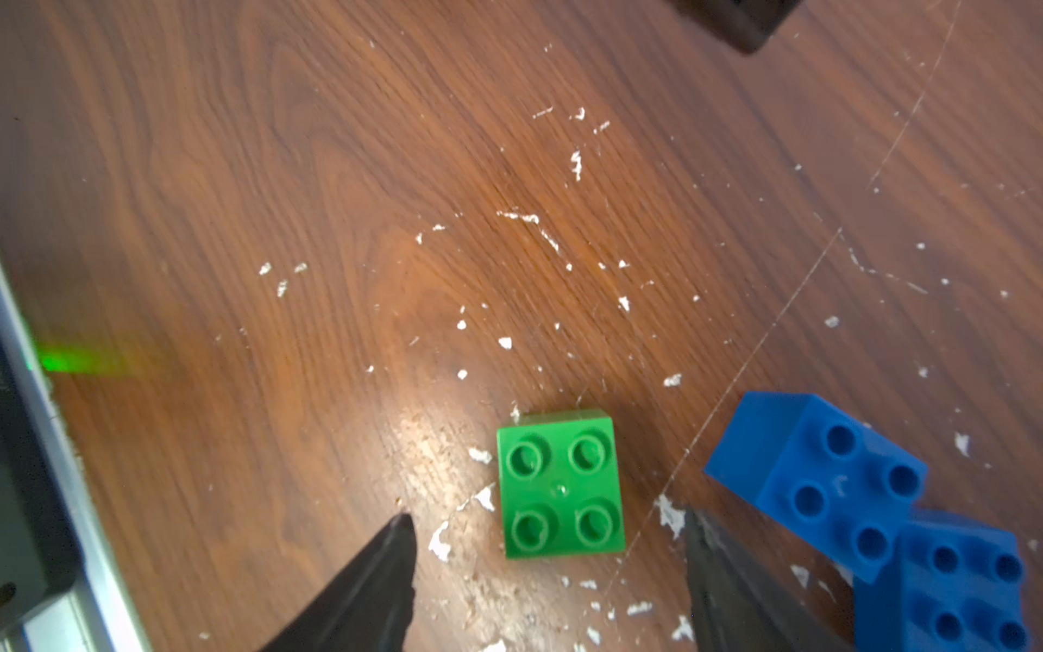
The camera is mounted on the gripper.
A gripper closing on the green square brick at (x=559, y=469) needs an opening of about 33 mm.
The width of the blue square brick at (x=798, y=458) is 31 mm.
